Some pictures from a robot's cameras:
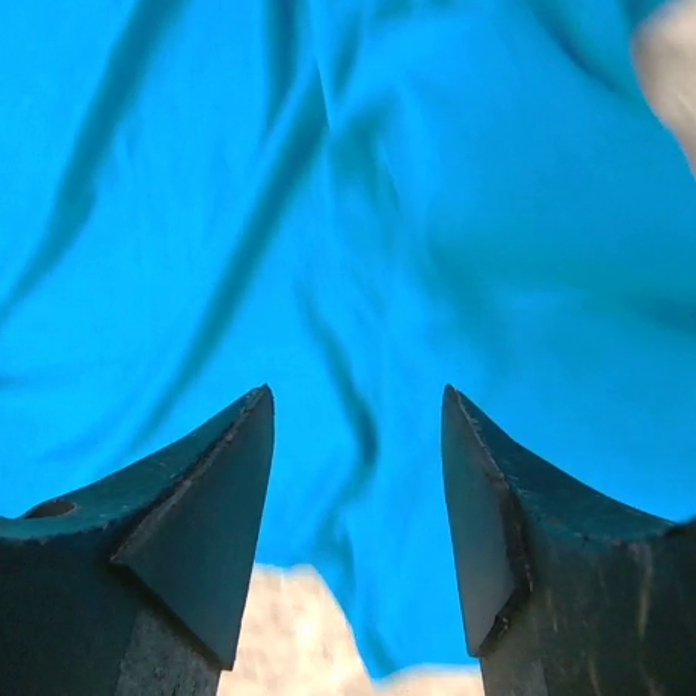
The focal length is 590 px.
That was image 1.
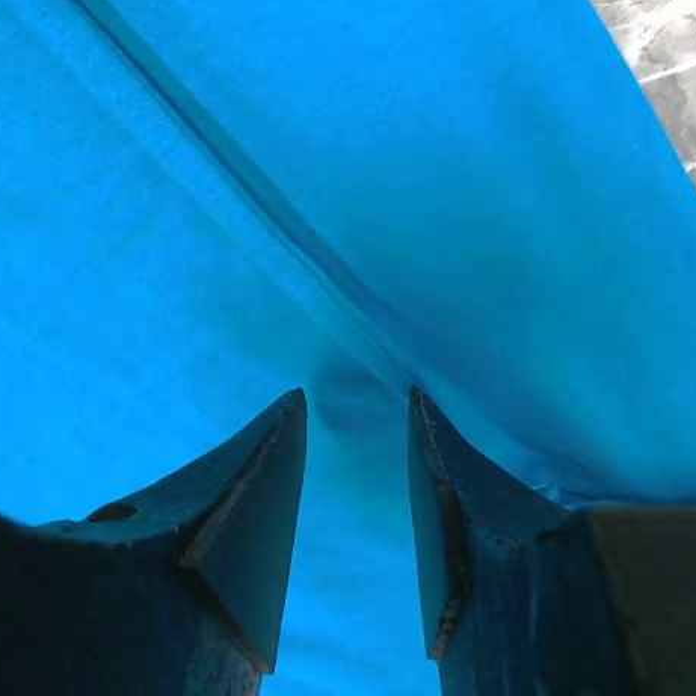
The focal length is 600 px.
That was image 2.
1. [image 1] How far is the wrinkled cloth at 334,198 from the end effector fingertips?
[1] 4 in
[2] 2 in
1
